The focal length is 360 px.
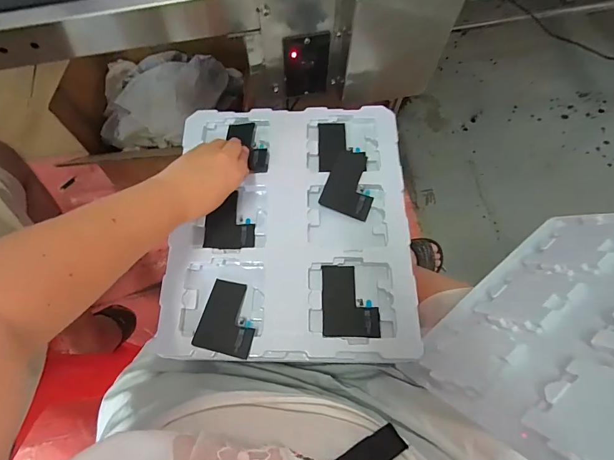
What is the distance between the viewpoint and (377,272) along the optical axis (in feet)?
1.34

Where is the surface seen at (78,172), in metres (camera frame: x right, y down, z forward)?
(-0.716, -0.180, 1.078)

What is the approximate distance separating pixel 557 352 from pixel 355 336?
0.19 m

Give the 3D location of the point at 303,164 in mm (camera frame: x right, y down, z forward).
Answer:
(-5, -82, 453)

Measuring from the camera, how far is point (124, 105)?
2.592 ft

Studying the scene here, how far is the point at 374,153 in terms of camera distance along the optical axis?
1.522 feet

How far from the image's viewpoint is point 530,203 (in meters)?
1.13

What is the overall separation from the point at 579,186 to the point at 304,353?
117.5cm

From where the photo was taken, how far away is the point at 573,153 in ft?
3.91

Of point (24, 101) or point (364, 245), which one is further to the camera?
point (24, 101)

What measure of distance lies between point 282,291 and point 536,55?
1.33m

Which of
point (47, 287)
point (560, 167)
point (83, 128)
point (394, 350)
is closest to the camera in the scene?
point (47, 287)

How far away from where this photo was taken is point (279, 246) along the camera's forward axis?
16.22 inches

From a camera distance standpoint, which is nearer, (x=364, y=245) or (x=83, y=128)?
(x=364, y=245)

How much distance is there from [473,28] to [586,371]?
1.31 meters

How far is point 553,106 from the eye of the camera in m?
1.24

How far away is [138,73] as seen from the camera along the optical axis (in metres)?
0.81

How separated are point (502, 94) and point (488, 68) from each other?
0.342ft

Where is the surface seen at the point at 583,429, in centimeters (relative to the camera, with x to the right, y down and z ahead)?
(20.7, 15.1, 28.5)

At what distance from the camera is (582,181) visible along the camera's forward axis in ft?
3.81

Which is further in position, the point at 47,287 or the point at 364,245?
the point at 364,245

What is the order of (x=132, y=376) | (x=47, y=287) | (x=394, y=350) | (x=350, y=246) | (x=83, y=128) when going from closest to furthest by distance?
1. (x=47, y=287)
2. (x=394, y=350)
3. (x=350, y=246)
4. (x=132, y=376)
5. (x=83, y=128)

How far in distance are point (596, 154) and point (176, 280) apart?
52.99 inches
